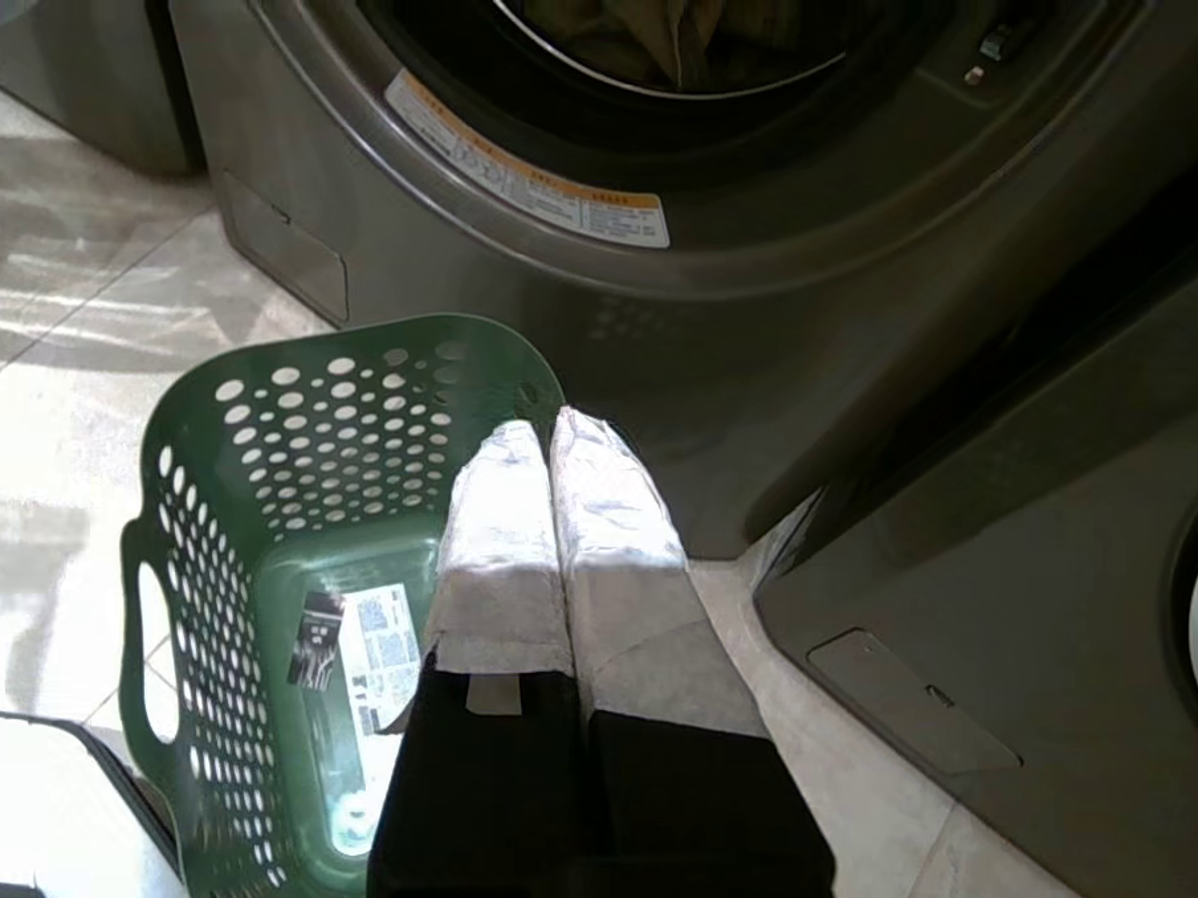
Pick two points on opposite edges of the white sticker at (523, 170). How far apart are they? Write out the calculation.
Real span ≈ 24.7 cm
Endpoints: (389, 104), (669, 242)
Span in pixels = √((669 - 389)² + (242 - 104)²) = 312 px
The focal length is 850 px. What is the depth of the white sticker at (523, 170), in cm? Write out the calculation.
Depth = focal length × real span / span in pixels = 850 × 24.7 / 312 = 67.3 cm
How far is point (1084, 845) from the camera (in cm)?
72.9
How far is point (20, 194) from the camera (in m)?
0.99
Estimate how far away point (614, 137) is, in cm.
60.3
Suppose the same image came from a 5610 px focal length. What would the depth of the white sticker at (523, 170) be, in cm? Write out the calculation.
Depth = focal length × real span / span in pixels = 5610 × 24.7 / 312 = 444.1 cm
